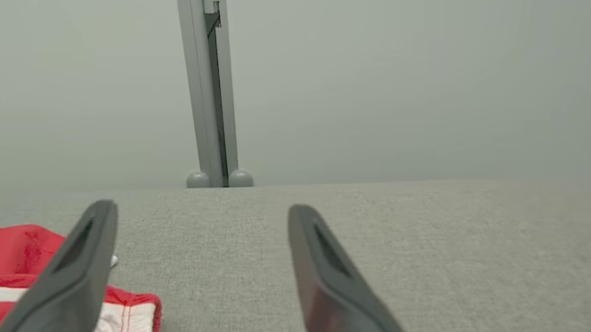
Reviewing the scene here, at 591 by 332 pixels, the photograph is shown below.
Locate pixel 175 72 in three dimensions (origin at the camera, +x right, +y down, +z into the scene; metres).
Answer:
(-0.174, -0.137, 0.618)

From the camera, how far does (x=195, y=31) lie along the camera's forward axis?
600mm

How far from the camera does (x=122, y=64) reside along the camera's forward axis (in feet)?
1.994

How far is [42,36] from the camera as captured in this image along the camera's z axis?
1.910 ft

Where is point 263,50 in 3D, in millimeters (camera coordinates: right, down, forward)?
(-47, -160, 611)

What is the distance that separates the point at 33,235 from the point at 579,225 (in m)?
0.389

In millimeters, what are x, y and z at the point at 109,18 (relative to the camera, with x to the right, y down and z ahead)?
(-259, -209, 581)

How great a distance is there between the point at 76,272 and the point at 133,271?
219 millimetres

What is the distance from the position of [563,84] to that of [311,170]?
0.344 metres

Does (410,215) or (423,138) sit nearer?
(410,215)

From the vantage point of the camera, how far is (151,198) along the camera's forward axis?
1.281 feet

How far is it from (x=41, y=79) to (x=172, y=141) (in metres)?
0.221

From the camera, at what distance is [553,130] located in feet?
2.205

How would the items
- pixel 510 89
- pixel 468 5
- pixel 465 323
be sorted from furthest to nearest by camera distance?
1. pixel 510 89
2. pixel 468 5
3. pixel 465 323

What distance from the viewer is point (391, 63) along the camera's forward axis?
625 millimetres

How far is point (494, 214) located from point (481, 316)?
0.121m

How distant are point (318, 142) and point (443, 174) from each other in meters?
0.190

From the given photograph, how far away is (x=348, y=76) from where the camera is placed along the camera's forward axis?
0.630 meters

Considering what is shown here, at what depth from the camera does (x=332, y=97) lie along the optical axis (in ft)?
2.109

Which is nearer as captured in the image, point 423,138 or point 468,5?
point 468,5

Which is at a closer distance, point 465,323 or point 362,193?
point 465,323

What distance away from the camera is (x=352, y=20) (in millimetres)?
600

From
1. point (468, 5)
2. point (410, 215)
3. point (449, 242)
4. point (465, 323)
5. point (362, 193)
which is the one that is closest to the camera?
point (465, 323)
